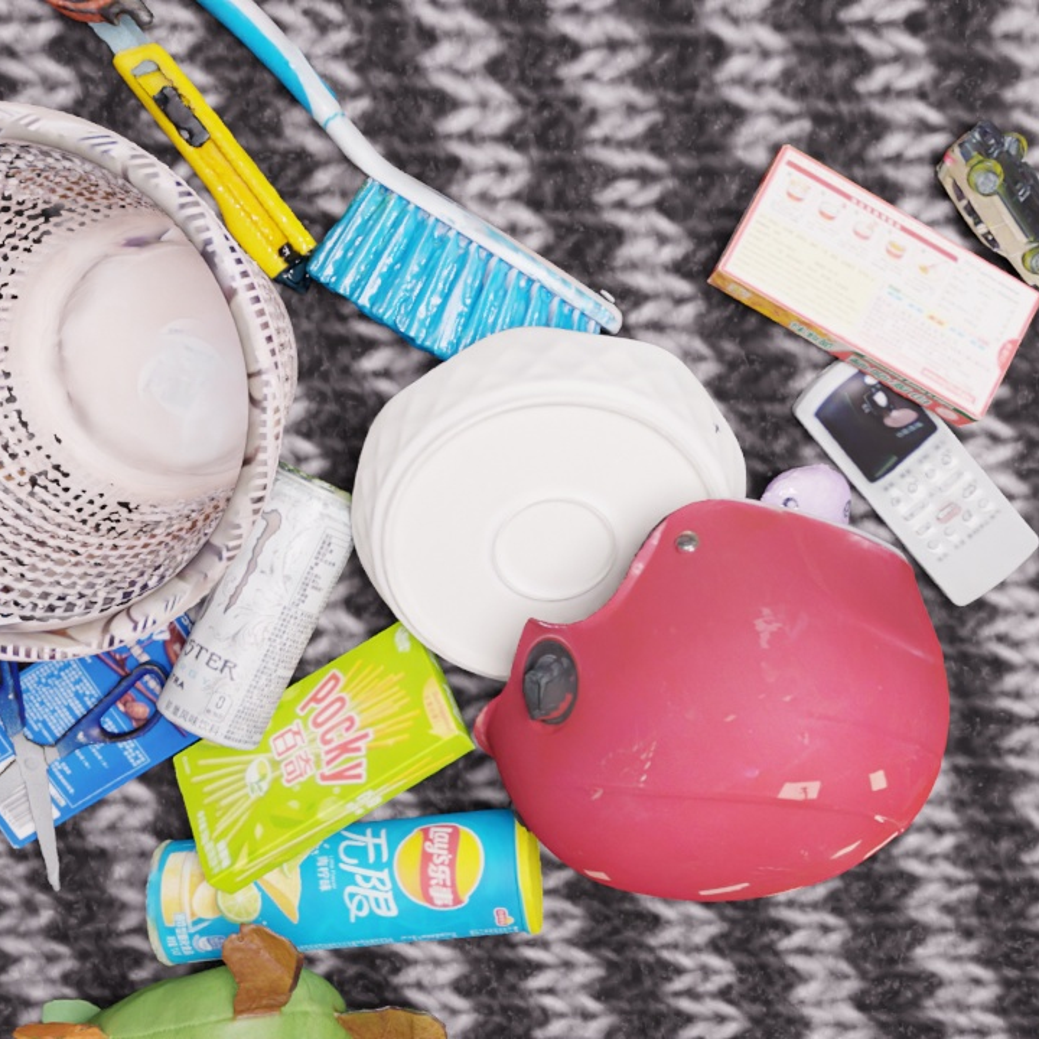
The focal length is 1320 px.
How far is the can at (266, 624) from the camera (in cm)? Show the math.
Opposite edges: (321, 480), (199, 737)
Actual size across the view ≈ 15.1 cm
Size in the image = √((321 - 199)² + (737 - 480)²) = 284 px
Distance = focal length · actual size / size in the image = 1320 · 15.1 / 284 = 70.2 cm
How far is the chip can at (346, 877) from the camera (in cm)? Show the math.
Opposite edges: (146, 904), (542, 869)
Actual size across the view ≈ 22.2 cm
Size in the image = √((542 - 146)² + (904 - 869)²) = 398 px
Distance = focal length · actual size / size in the image = 1320 · 22.2 / 398 = 73.6 cm
